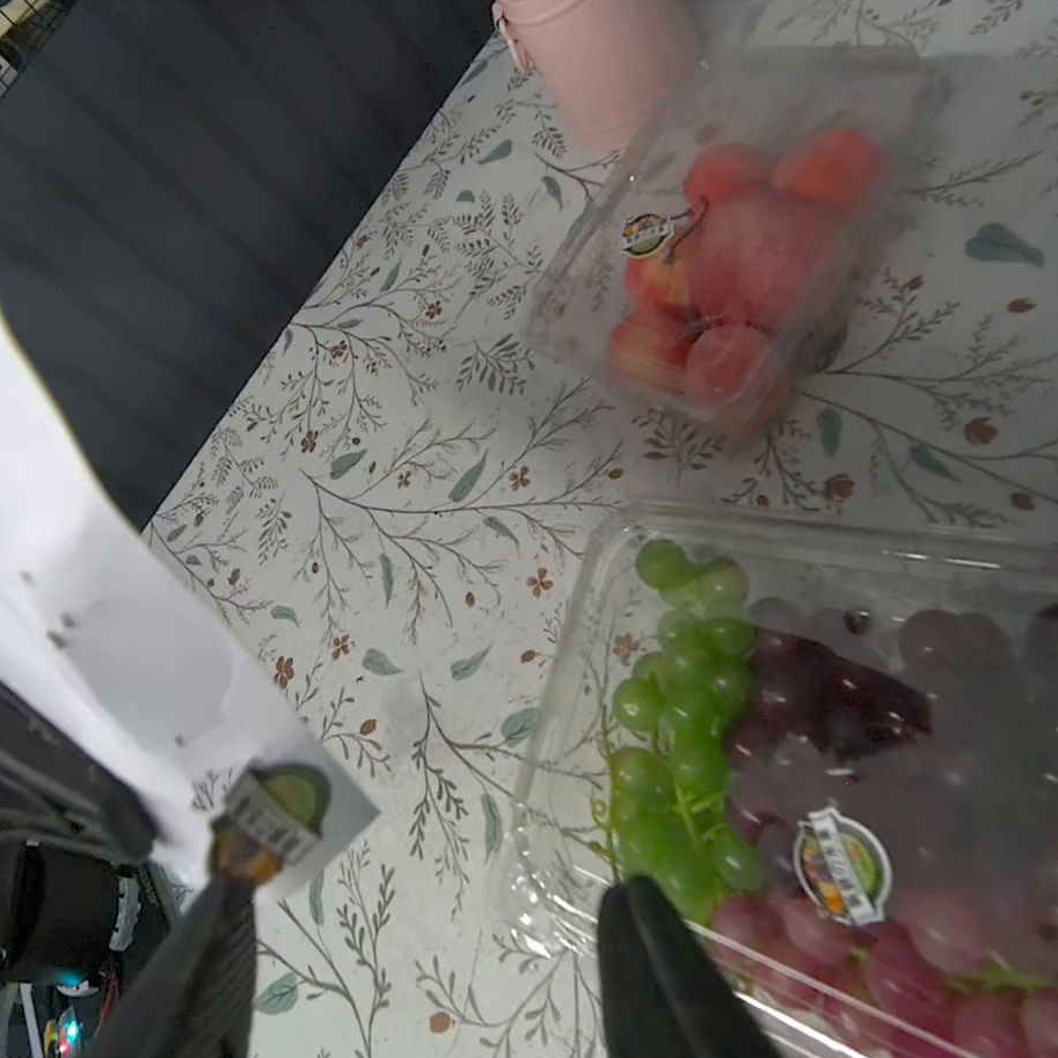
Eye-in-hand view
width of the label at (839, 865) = 2 centimeters.
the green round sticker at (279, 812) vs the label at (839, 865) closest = The green round sticker.
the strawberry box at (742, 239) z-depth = 33 centimeters.
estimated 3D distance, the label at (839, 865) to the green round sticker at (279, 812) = 15 centimeters.
